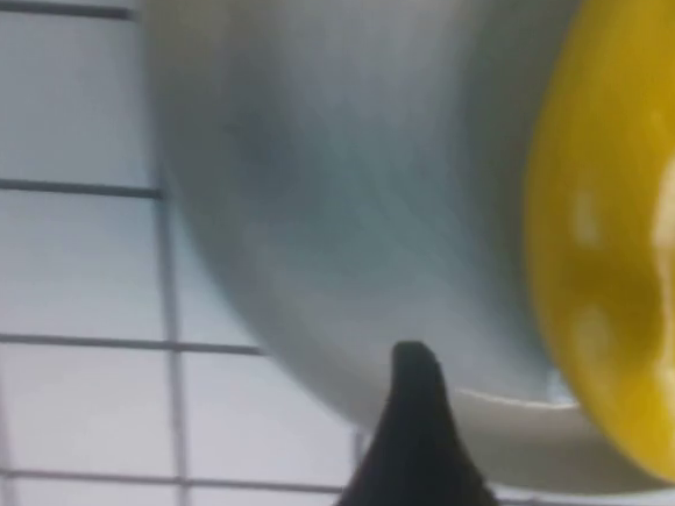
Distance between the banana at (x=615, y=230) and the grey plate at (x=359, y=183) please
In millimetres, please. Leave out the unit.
59
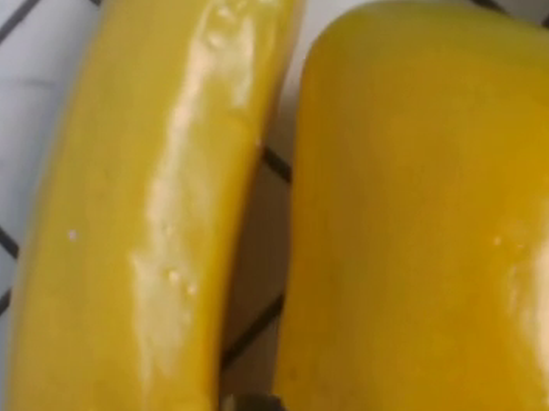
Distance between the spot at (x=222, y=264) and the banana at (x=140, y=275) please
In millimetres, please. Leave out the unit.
13
